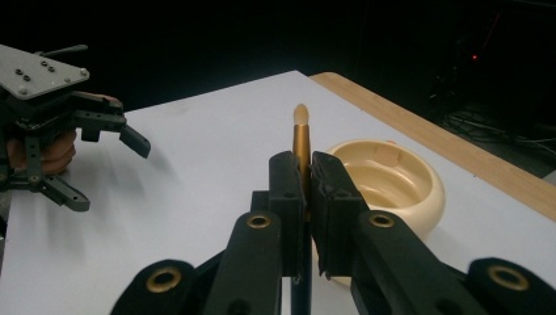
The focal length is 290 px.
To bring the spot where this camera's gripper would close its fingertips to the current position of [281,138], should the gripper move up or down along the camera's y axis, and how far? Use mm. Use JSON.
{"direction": "up", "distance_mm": 34}

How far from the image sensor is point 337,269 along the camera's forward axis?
7.8cm

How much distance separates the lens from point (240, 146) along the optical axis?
410 mm

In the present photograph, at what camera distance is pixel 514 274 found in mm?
53

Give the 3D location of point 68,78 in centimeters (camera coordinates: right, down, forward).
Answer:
(-20.1, -7.6, 27.3)

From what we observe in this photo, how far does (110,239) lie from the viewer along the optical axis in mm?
290

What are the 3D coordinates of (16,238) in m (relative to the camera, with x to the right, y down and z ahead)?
(-0.266, 0.083, 0.289)

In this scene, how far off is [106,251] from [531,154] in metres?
2.034

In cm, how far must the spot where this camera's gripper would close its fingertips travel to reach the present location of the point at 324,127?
34.9

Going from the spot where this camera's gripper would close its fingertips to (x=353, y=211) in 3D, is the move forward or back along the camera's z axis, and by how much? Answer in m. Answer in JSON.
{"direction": "back", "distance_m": 0.038}

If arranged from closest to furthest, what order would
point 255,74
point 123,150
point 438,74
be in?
point 123,150 → point 255,74 → point 438,74

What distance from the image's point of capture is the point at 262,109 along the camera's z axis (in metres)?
0.491

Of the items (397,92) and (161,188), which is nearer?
(161,188)

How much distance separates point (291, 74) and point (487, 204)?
42.1cm

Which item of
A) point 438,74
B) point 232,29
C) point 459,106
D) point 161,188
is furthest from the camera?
point 459,106

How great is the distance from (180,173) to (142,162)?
6.3 cm

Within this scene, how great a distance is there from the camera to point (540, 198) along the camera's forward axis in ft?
1.194

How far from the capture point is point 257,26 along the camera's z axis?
108.5 cm

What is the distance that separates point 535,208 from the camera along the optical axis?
0.350 m

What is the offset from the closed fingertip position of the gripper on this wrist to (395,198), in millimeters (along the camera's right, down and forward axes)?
(106, 34, 166)

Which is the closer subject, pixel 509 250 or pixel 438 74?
pixel 509 250

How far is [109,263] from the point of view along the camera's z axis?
0.270 m

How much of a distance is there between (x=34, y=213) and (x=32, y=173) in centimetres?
9.2

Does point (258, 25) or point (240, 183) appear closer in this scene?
point (240, 183)

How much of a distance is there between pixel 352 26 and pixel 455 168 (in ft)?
3.906

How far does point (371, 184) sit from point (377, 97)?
0.339m

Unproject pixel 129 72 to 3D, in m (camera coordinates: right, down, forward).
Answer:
(-0.465, -0.265, 0.890)
